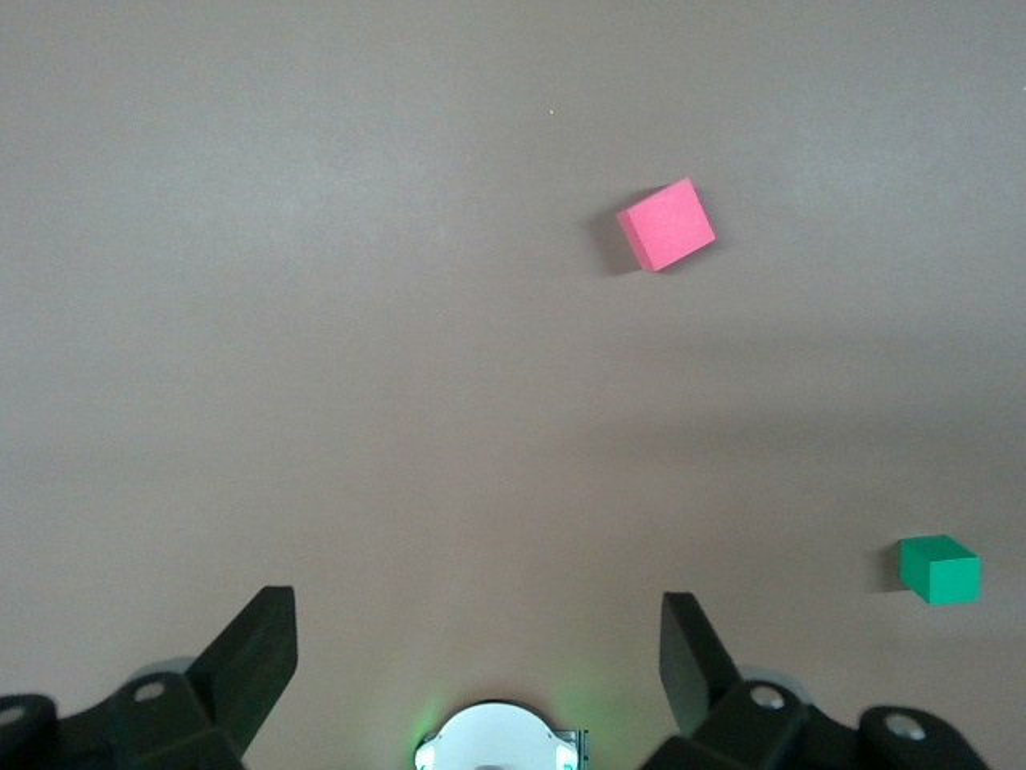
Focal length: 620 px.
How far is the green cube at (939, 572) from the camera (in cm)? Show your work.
Actual size ≈ 7.0 cm
Opposite edges: (939, 536), (939, 603)
Apparent size = 603 − 536 = 67 px
Distance from the camera = focal length × actual size ÷ apparent size = 620 × 7.0 ÷ 67 = 64.8 cm
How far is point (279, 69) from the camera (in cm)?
57.0
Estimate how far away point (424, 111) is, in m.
0.576
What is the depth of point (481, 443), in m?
0.647
